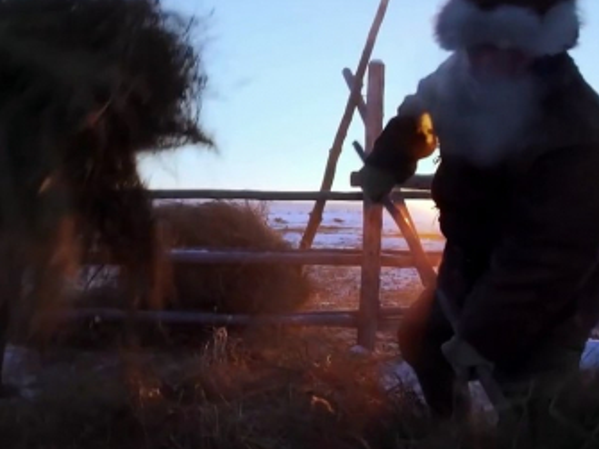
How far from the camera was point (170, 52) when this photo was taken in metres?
1.85

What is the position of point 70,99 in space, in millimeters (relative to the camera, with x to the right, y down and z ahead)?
(-473, -259, 1584)

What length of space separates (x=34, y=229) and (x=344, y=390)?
103 centimetres

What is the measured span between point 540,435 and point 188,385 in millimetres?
942

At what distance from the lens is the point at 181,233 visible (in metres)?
4.75

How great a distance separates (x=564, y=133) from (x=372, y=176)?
2.09ft

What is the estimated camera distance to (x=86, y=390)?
2.11 metres

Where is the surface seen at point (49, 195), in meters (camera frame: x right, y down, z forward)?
(-0.53, -0.06, 1.63)

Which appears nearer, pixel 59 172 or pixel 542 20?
pixel 59 172

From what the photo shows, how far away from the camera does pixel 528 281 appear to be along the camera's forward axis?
1.95m

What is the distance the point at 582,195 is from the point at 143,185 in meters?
1.02

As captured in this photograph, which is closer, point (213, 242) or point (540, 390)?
point (540, 390)

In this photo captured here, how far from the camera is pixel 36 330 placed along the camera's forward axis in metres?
1.84

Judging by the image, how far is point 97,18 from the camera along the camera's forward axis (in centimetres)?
175

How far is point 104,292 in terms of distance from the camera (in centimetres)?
259

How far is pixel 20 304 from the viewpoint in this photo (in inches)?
68.1

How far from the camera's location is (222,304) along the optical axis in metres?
4.87

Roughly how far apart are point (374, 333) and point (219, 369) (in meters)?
2.63

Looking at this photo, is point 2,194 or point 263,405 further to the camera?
point 263,405

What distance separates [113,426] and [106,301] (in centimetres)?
82

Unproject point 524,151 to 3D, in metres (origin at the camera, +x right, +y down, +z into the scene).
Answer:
(0.53, -0.18, 2.00)

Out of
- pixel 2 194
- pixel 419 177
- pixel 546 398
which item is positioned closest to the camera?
pixel 2 194

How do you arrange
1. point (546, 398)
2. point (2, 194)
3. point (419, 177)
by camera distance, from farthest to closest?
point (419, 177) → point (546, 398) → point (2, 194)
